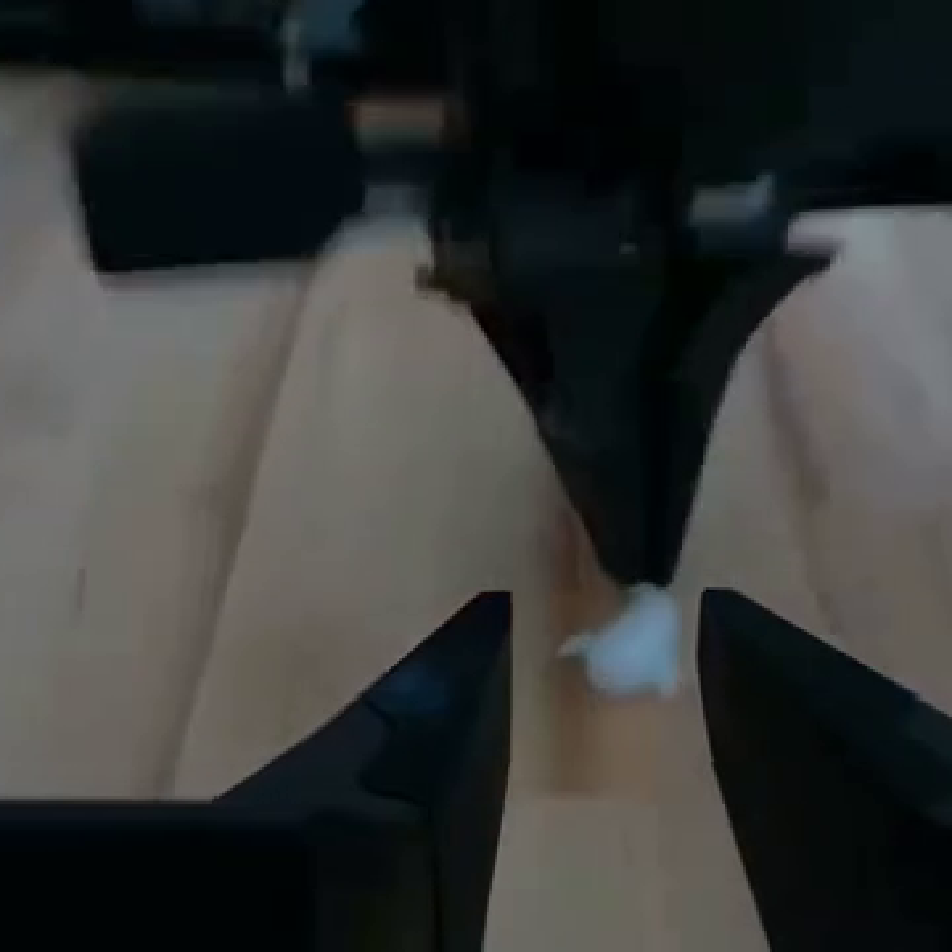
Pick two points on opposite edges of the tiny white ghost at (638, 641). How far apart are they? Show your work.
Real size: about 2.5 cm
Endpoints: (567, 641), (680, 641)
Size in pixels = 680 - 567 = 113 px
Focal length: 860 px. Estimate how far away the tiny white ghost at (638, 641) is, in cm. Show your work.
Distance = focal length * real size / size in pixels = 860 * 2.5 / 113 = 19.0 cm
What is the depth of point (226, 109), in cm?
12.8
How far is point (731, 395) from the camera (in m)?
0.251
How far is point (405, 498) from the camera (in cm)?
21.6
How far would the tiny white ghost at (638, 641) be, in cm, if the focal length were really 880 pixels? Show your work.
Distance = focal length * real size / size in pixels = 880 * 2.5 / 113 = 19.5 cm
